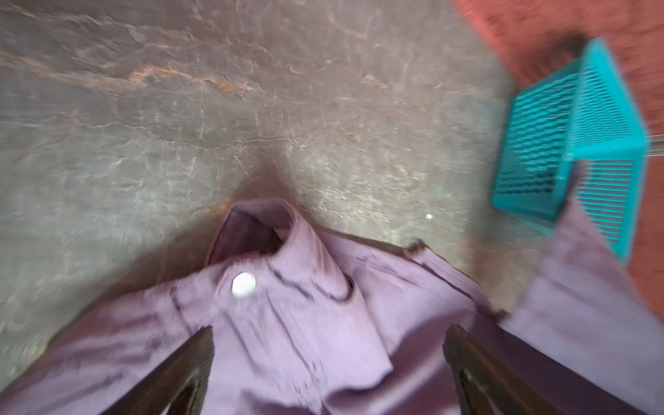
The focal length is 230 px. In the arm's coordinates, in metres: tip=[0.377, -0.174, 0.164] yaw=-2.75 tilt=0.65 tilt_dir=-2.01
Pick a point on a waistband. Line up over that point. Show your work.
Waistband: pixel (251, 229)
Where the gripper would land: (279, 281)
Offset right in the picture ≈ -0.005 m
Offset up in the picture ≈ 0.024 m
Picture right, in the arm's axes = (cos(yaw), sin(yaw)) = (cos(-2.75), sin(-2.75)) = (-0.924, -0.382)
Picture up, in the arm's axes = (-sin(yaw), cos(yaw)) = (0.382, -0.924)
Move = offset right * picture right + offset up * picture up = -0.005 * (-0.924, -0.382) + 0.024 * (0.382, -0.924) = (0.014, -0.020) m
Goal = tip + move = (0.377, -0.174) + (0.014, -0.020) = (0.391, -0.194) m
Length of the move = sqrt(0.014^2 + (-0.020)^2) = 0.024 m
Already lined up (within 0.02 m)? 0.024 >= 0.02, so no
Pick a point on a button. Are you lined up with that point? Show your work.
Button: pixel (243, 285)
Where the gripper would land: (279, 281)
Offset right in the picture ≈ -0.020 m
Offset up in the picture ≈ -0.006 m
Picture right, in the arm's axes = (cos(yaw), sin(yaw)) = (cos(-2.75), sin(-2.75)) = (-0.924, -0.382)
Picture up, in the arm's axes = (-sin(yaw), cos(yaw)) = (0.382, -0.924)
Move = offset right * picture right + offset up * picture up = -0.020 * (-0.924, -0.382) + (-0.006) * (0.382, -0.924) = (0.016, 0.013) m
Goal = tip + move = (0.377, -0.174) + (0.016, 0.013) = (0.393, -0.161) m
Length of the move = sqrt(0.016^2 + 0.013^2) = 0.021 m
Lined up (within 0.02 m)? 0.021 >= 0.02, so no
